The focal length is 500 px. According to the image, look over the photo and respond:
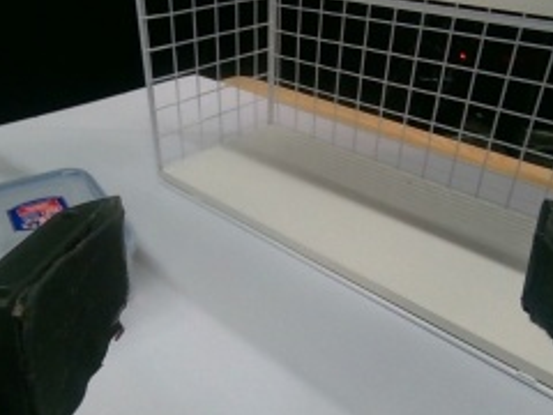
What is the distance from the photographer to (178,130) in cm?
57.9

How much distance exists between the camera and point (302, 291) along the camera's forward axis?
0.346 meters

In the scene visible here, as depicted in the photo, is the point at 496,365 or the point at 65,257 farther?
the point at 496,365

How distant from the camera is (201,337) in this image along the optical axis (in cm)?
30.7

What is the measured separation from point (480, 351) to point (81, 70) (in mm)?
769

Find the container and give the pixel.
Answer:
(31,213)

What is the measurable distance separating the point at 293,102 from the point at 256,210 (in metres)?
0.259

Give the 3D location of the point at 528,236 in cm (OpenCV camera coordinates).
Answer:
(19.2, 2.2, 38.1)

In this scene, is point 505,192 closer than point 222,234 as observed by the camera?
No

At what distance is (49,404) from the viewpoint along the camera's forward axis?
6.9 cm

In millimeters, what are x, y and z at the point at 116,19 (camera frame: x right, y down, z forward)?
(-275, -323, 854)

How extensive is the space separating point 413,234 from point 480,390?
132 mm

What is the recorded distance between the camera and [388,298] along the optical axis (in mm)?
331

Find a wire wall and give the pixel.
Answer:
(250,65)

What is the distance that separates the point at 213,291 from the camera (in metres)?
0.344

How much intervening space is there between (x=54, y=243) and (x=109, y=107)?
0.608 meters

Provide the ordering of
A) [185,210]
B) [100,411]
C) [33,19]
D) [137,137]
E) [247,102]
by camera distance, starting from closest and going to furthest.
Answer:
[100,411], [185,210], [137,137], [247,102], [33,19]

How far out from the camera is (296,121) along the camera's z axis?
22.65 inches

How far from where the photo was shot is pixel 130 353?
29.5 centimetres
